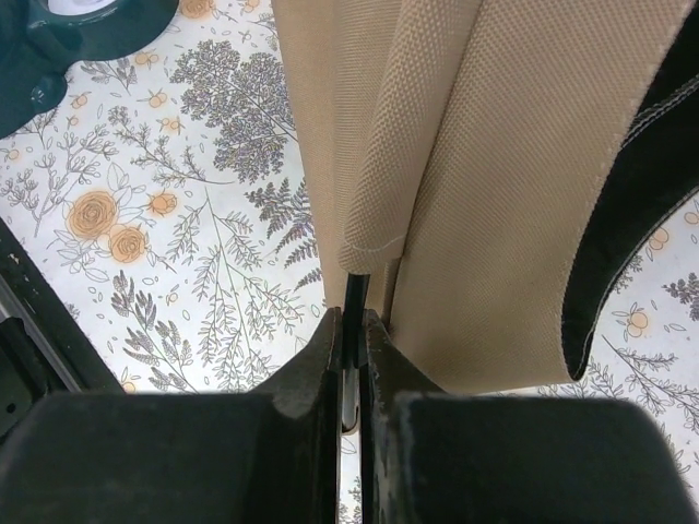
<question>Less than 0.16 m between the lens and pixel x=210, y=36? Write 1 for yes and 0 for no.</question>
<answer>0</answer>
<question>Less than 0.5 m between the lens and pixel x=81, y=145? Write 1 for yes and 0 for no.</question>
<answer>1</answer>
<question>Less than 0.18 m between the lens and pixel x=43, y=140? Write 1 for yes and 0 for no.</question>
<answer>0</answer>
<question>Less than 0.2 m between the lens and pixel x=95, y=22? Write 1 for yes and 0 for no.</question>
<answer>0</answer>
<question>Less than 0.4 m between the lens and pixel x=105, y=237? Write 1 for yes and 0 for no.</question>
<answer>1</answer>
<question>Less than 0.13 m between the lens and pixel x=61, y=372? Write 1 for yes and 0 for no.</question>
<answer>0</answer>
